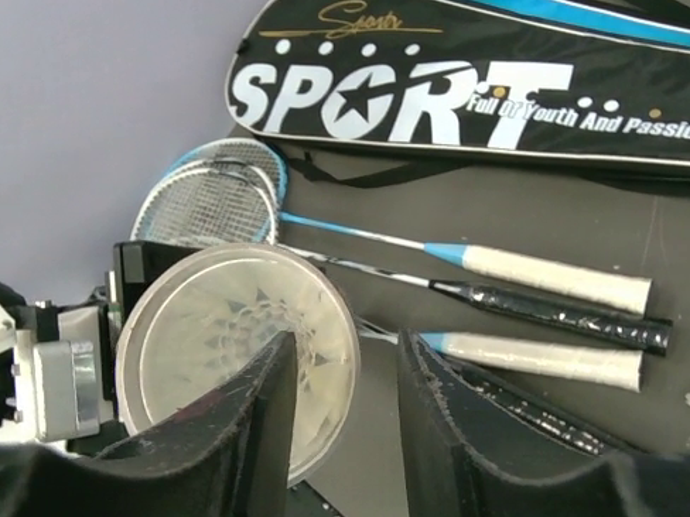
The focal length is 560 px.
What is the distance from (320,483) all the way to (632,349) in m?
0.307

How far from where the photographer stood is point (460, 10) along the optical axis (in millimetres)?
630

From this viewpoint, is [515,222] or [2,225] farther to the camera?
[2,225]

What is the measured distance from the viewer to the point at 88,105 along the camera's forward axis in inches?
27.58

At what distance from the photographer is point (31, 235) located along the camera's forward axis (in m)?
0.716

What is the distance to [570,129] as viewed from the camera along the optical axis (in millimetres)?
504

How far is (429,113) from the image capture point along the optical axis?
59.0cm

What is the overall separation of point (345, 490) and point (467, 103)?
1.322ft

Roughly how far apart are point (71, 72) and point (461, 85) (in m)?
0.461

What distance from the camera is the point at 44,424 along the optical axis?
0.233 meters

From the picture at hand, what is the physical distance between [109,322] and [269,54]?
1.855 feet

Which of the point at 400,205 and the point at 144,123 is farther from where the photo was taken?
the point at 144,123

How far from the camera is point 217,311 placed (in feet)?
0.529

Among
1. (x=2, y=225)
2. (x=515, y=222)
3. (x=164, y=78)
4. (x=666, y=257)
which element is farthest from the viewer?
(x=164, y=78)

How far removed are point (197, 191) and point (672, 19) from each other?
1.896 ft

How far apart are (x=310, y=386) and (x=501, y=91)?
48.4 centimetres

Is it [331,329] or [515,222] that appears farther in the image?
[515,222]

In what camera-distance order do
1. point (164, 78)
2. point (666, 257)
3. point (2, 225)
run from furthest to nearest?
point (164, 78)
point (2, 225)
point (666, 257)

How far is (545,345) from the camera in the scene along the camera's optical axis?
17.95 inches

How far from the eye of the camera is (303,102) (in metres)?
0.697

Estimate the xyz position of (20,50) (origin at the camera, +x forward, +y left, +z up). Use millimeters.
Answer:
(626, 362, 232)

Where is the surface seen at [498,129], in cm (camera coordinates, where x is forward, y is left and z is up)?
(54.1, -15.1, 12.7)

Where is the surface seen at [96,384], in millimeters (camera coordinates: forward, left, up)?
(250, 111, -57)
